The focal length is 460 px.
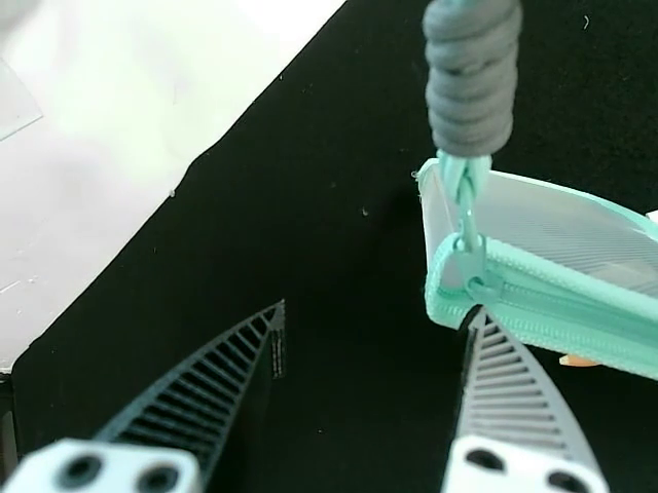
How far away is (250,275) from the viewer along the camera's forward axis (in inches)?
17.57

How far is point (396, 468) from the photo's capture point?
1.113 ft

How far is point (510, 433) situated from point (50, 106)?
1.339ft

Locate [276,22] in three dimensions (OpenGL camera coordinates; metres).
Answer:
(-0.048, 0.204, -0.427)

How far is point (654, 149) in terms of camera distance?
29.5cm

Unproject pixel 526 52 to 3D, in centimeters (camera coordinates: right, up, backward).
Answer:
(14.7, 14.3, -34.7)

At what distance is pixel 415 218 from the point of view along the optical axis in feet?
1.203

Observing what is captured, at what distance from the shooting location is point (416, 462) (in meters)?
0.334

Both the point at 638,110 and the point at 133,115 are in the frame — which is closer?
the point at 638,110

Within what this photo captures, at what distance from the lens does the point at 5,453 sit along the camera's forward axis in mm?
507

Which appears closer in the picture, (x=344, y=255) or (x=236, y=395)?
(x=236, y=395)

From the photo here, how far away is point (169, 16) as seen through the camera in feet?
1.219

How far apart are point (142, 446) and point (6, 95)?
1.197 ft

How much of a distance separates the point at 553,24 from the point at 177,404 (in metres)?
0.371

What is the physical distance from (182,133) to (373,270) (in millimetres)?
237

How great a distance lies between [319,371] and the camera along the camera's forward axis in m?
0.384

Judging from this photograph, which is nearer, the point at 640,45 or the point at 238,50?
the point at 640,45
